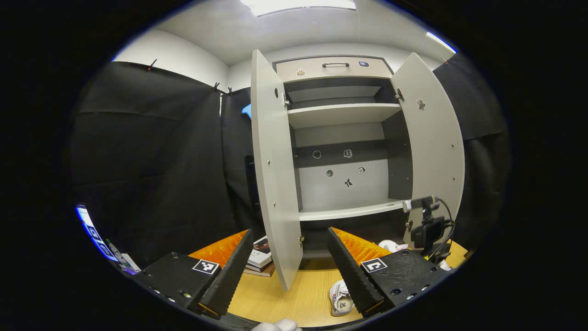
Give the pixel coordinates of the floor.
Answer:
(285,294)

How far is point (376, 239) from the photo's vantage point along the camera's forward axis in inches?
20.06

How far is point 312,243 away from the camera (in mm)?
593

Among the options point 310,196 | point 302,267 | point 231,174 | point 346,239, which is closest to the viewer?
point 346,239

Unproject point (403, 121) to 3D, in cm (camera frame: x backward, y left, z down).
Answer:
(-44.4, -45.1, -21.1)

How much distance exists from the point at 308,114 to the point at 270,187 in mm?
385

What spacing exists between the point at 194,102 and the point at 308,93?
81.9 centimetres

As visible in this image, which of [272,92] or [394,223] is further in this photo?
[394,223]

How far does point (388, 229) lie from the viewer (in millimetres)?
560

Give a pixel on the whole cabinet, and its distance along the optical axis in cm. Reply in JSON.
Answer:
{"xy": [342, 137], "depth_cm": 69.8}

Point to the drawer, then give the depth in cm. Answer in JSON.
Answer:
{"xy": [333, 68], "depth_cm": 48.1}

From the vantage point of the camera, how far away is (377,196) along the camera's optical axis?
683mm

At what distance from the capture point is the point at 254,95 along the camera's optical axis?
0.257 meters

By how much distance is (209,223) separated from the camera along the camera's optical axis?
2.641ft

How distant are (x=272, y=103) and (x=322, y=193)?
0.558 m

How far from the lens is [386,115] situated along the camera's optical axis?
54.4 centimetres

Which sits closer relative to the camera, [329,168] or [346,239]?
[346,239]

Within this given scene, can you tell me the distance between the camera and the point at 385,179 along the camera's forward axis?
2.196 ft

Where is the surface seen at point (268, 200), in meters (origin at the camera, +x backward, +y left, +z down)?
(-0.268, 0.045, 0.072)

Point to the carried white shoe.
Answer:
(390, 245)

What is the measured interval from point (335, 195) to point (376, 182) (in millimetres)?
235
